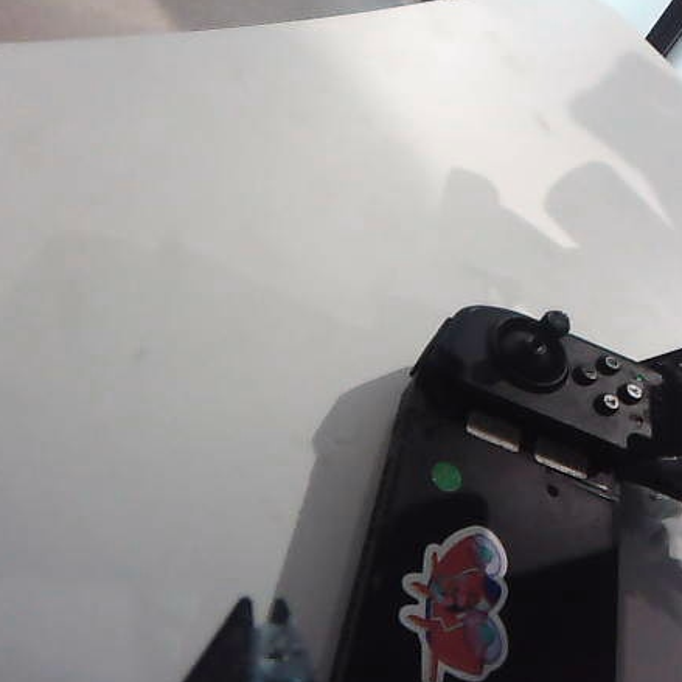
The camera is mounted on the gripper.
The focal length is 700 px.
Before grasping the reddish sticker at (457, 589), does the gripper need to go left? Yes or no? No.
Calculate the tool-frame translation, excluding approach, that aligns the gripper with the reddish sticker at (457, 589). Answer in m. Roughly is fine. right 0.05 / down 0.09
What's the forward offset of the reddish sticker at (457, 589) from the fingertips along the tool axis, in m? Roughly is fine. 0.09
